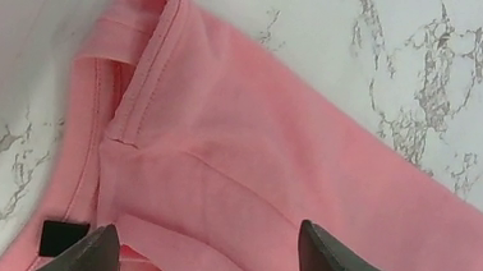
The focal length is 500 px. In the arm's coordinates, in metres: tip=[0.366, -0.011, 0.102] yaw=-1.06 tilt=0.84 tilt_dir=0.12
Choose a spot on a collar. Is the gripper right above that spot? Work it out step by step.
Collar: pixel (160, 9)
Spot straight below the gripper: (133, 194)
Error right in the image ≈ 0.012 m
Error up in the image ≈ 0.083 m
Image right, in the arm's axes = (cos(yaw), sin(yaw)) = (cos(-1.06), sin(-1.06)) = (0.489, -0.872)
Image up, in the arm's axes = (-sin(yaw), cos(yaw)) = (0.872, 0.489)
Move = error right * image right + error up * image up = 0.012 * (0.489, -0.872) + 0.083 * (0.872, 0.489) = (0.078, 0.030) m
Goal = tip + move = (0.366, -0.011) + (0.078, 0.030) = (0.444, 0.019) m
Distance to move = sqrt(0.078^2 + 0.030^2) = 0.084 m
Lined up (within 0.02 m)? 0.084 >= 0.02, so no
